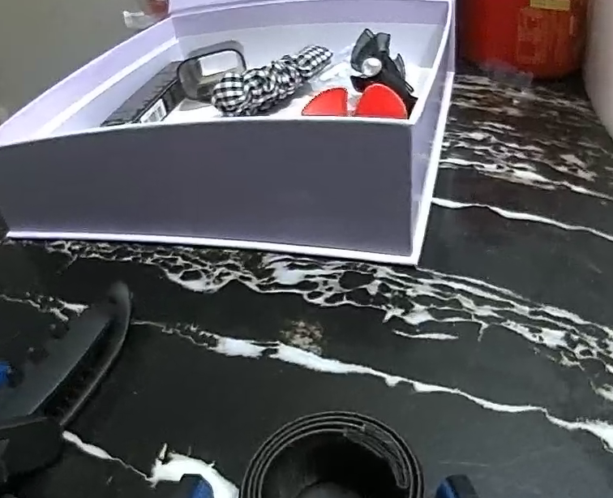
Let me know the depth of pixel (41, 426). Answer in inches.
That's 5.1 in.

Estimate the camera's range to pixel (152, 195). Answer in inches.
Maybe 8.0 in.

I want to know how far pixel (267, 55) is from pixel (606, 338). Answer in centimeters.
Around 32.0 cm.

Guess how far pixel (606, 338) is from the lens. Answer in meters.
That's 0.148 m.

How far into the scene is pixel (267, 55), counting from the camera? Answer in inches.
Around 14.8 in.

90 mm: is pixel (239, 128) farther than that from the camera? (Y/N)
Y

